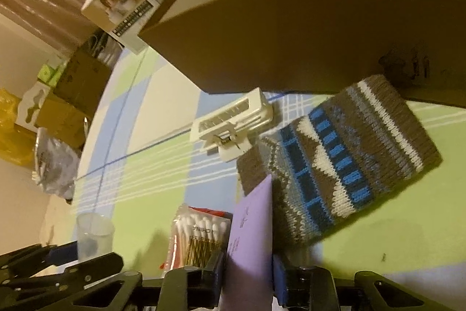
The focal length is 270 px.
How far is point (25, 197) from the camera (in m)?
1.278
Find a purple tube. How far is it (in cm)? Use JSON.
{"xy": [246, 291], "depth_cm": 12.1}
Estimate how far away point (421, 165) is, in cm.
15.2
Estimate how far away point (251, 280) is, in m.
0.123
